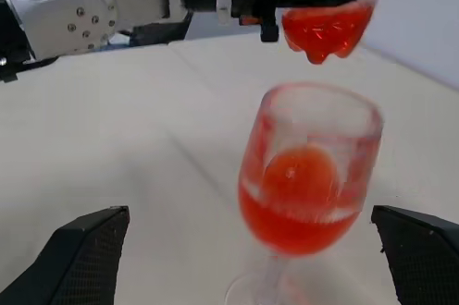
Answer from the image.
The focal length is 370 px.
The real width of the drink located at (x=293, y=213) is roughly 5.2 centimetres.
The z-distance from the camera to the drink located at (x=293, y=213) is 17.8 centimetres.
